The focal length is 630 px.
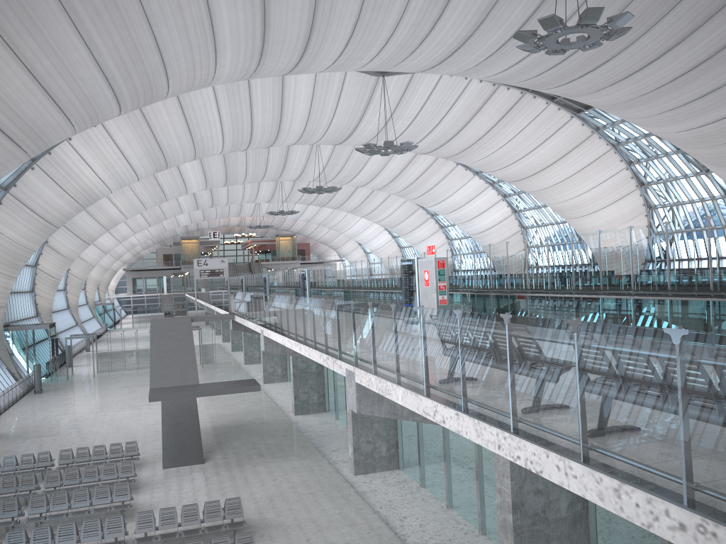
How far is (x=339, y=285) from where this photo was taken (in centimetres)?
3434

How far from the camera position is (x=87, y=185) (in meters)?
40.0

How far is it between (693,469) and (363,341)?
20.7 ft

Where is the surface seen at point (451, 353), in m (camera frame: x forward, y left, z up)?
(6.64, -0.94, -0.87)

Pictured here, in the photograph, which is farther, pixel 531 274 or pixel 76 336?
pixel 76 336

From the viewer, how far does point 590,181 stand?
50.2m

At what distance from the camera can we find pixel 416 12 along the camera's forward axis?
26215mm

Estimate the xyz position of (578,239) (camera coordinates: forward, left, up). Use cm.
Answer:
(1442, -495, 74)

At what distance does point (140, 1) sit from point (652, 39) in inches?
887

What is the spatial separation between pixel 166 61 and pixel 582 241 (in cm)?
1770

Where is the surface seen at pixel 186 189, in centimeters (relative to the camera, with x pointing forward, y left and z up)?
(6094, 1715, 801)

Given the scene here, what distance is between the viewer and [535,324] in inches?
201

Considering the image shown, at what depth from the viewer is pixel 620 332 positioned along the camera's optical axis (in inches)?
164

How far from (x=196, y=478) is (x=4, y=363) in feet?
85.8

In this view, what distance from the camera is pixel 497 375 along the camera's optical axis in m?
5.74

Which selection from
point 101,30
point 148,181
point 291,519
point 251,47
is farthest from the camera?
point 148,181

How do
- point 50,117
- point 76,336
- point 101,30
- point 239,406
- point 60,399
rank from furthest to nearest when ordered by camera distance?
point 76,336
point 60,399
point 239,406
point 50,117
point 101,30

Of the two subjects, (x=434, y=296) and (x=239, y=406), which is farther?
(x=239, y=406)

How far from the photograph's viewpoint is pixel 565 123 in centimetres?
4591

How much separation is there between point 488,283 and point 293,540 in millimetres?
8849

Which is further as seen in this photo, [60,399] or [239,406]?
[60,399]

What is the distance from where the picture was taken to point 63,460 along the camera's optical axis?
22.3 m

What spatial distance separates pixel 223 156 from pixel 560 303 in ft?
160
